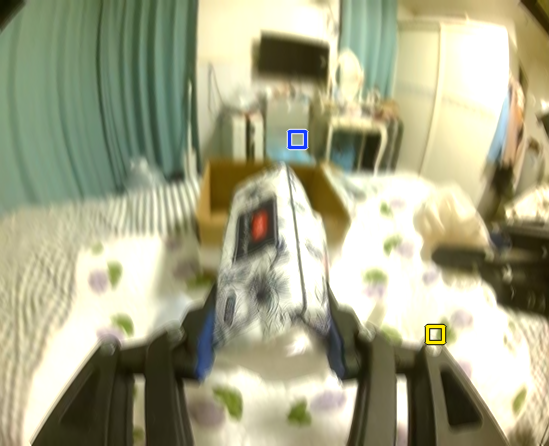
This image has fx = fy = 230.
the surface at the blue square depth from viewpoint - 1.89m.
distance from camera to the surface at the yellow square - 0.24m.
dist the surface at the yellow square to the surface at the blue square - 1.87m.
